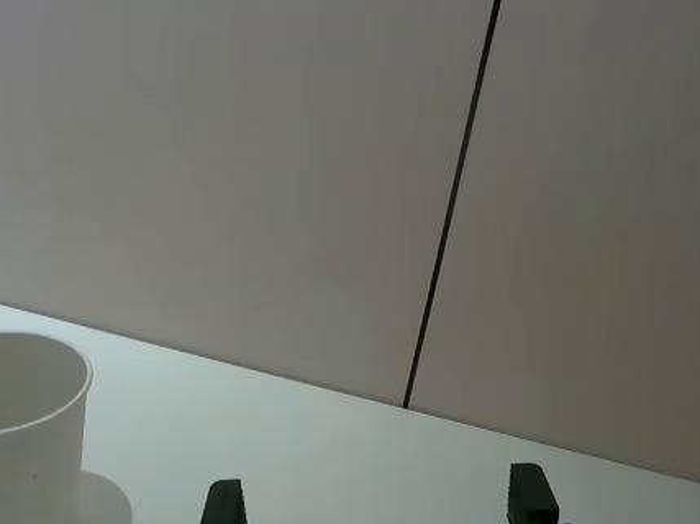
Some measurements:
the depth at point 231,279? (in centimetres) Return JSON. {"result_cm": 51.2}
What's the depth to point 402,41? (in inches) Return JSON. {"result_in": 16.2}
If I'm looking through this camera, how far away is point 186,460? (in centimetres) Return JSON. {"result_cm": 43.3}
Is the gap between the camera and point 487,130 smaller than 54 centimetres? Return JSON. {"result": true}
